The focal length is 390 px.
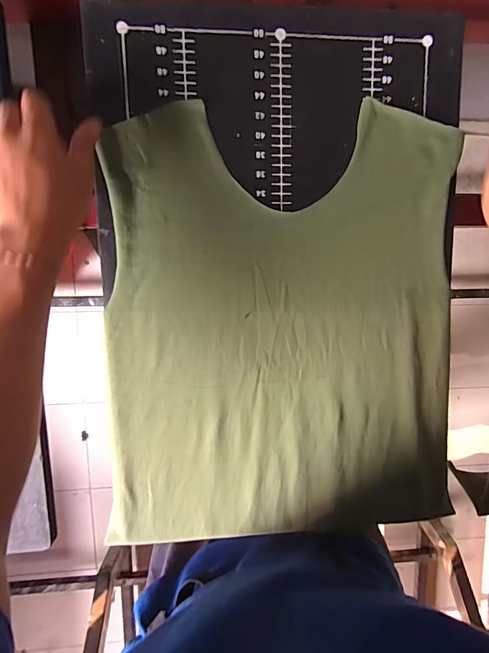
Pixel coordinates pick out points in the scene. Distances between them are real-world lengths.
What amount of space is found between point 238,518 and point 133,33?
0.551 meters

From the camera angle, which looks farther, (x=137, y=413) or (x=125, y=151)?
(x=137, y=413)

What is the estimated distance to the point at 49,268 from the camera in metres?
0.336

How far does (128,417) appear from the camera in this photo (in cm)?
46.9

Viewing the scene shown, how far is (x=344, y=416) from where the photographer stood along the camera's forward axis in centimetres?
46.8

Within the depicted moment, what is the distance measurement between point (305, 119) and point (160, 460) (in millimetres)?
420

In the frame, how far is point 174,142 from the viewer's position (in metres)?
0.409

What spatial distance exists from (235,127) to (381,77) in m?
0.169

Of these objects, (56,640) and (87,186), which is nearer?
(87,186)

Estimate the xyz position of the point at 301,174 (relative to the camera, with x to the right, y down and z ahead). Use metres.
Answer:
(0.064, -0.167, 0.416)

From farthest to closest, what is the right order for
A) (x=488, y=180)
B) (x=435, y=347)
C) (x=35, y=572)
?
(x=35, y=572)
(x=435, y=347)
(x=488, y=180)

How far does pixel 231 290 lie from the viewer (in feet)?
1.439

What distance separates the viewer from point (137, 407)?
466 mm

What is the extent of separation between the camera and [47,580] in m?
1.479

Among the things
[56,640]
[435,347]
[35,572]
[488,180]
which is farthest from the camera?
[56,640]

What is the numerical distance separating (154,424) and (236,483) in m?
0.123

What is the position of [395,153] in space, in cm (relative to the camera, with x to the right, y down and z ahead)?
(16.7, -19.0, 40.8)

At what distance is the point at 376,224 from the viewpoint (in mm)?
420

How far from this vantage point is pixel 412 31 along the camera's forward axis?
389 millimetres

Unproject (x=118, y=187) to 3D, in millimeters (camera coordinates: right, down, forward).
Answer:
(-131, -146, 415)

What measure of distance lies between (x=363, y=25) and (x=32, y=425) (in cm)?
49.7

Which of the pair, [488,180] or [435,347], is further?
[435,347]

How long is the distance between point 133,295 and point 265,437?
225mm
